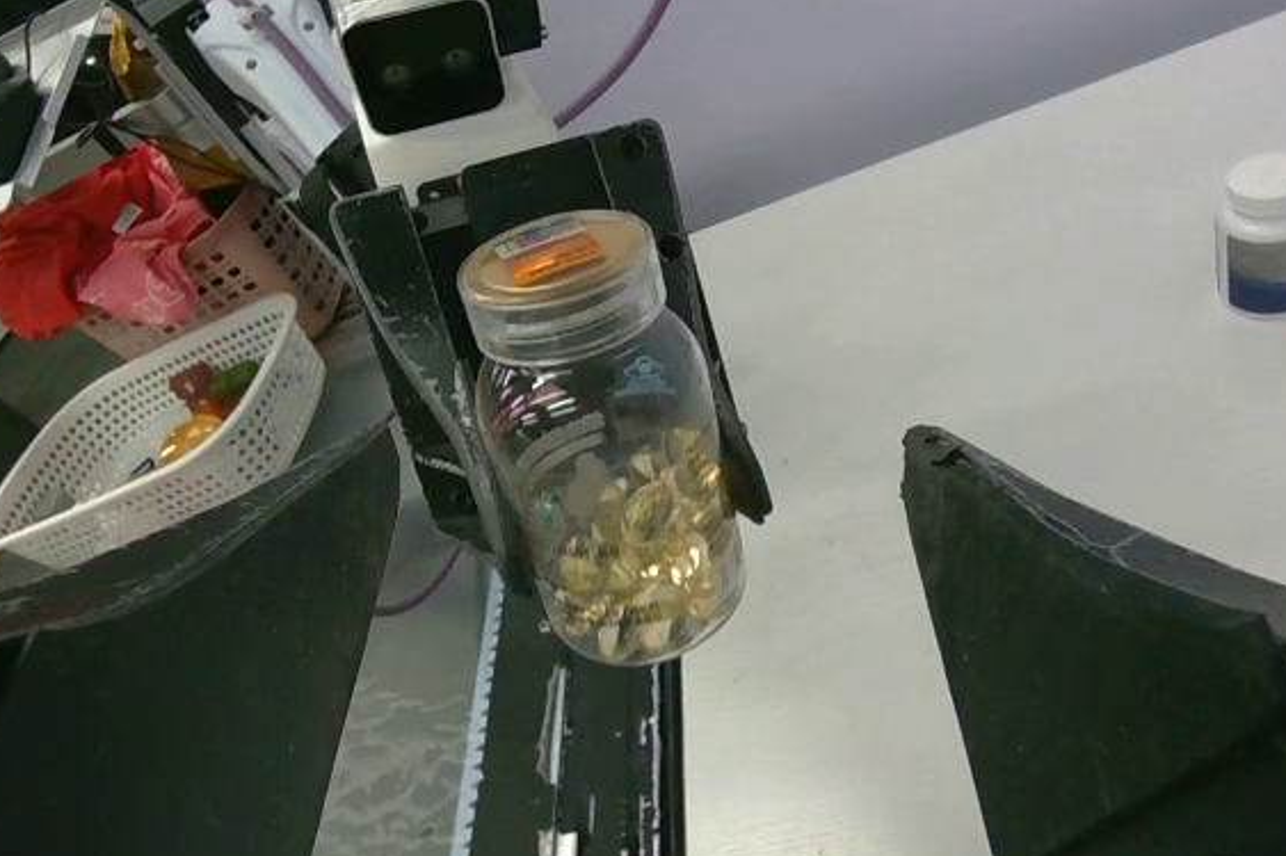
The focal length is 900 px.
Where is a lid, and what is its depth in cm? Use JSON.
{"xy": [560, 288], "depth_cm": 16.4}
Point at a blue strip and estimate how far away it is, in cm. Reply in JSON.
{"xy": [1257, 295], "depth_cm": 50.0}
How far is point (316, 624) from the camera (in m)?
0.11
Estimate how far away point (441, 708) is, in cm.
56.3
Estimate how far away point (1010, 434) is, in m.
0.53
